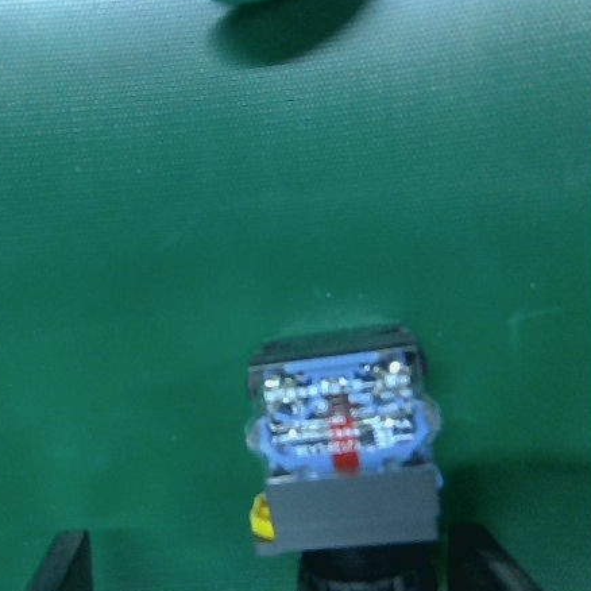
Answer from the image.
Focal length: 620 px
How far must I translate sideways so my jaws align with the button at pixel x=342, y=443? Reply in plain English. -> In the left-right direction, the button at pixel x=342, y=443 is displaced from the claw by 0.5 in right.
